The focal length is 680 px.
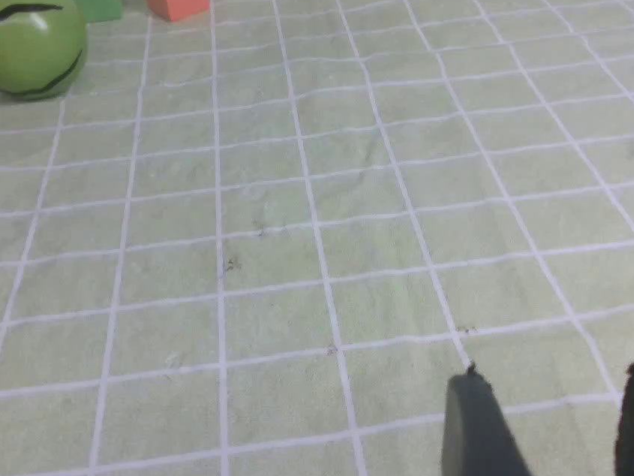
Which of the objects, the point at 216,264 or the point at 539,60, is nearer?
the point at 216,264

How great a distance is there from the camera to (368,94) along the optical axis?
0.421 meters

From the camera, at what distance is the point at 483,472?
8.5cm

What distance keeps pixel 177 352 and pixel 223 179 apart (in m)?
0.119

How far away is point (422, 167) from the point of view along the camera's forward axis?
36.2 cm

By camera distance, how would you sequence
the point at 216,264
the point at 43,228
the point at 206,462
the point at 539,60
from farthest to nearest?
1. the point at 539,60
2. the point at 43,228
3. the point at 216,264
4. the point at 206,462

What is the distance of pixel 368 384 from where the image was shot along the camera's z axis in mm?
262

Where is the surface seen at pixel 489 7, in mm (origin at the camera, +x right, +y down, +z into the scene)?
(122, -164, 497)

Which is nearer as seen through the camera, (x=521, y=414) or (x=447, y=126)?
(x=521, y=414)

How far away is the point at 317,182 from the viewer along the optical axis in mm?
359

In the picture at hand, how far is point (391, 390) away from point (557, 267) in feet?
0.324

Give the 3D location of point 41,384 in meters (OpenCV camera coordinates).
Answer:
(-0.112, 0.059, 0.272)

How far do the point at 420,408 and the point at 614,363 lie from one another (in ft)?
0.252

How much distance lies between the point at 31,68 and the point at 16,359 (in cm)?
20.7

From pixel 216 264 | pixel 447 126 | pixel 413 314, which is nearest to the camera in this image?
pixel 413 314

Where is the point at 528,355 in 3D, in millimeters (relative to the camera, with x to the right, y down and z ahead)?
(82, 46, 267)

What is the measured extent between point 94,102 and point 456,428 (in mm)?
397

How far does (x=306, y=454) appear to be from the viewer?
24.1 cm

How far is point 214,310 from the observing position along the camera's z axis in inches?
11.64

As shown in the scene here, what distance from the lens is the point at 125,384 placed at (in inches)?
10.58

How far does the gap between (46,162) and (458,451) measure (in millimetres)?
355

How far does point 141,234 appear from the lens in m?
0.337

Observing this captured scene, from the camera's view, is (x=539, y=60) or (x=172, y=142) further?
(x=539, y=60)
